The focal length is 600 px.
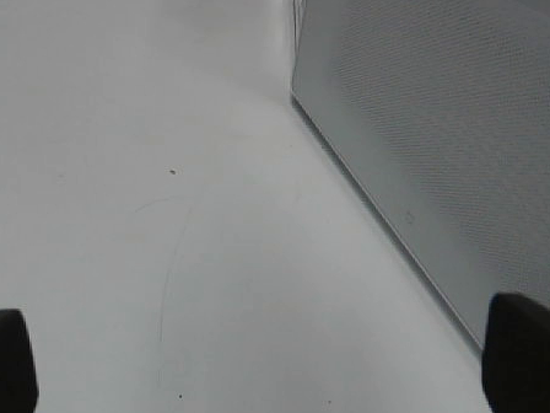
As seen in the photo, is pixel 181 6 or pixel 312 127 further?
pixel 181 6

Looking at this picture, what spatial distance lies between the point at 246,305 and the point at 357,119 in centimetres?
16.9

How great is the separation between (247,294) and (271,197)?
0.311 ft

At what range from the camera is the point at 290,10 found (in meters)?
0.669

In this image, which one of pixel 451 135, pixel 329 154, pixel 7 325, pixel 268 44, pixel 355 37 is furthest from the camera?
pixel 268 44

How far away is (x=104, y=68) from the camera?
1.864ft

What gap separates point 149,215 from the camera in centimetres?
45.9

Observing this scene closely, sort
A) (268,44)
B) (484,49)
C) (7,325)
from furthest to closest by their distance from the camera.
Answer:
(268,44)
(484,49)
(7,325)

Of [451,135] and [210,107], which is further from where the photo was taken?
[210,107]

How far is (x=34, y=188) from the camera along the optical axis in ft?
1.518

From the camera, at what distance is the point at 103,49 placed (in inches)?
23.08

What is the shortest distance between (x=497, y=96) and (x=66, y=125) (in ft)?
1.135

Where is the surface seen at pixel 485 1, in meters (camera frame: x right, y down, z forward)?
(0.112, -0.109, 0.327)

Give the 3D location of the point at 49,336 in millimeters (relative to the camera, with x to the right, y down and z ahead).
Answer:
(-143, 82, 384)

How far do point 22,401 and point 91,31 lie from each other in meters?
0.550

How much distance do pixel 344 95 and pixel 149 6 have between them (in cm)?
27.9

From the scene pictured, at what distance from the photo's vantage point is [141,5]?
2.113 feet

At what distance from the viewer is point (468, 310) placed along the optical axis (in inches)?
16.15

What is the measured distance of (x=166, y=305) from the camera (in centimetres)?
40.9

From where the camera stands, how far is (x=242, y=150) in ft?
1.699

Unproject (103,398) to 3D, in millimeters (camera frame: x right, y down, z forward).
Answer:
(-103, 115, 363)

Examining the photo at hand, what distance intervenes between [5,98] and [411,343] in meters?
0.392

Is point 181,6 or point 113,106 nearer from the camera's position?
point 113,106
